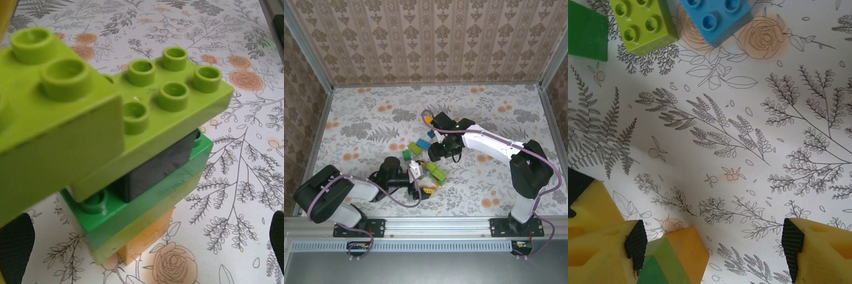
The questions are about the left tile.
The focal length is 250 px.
How should I move — left/right, up/down — so the gripper aims at the green building block at (150, 127)?
left by 1 mm / up by 44 mm

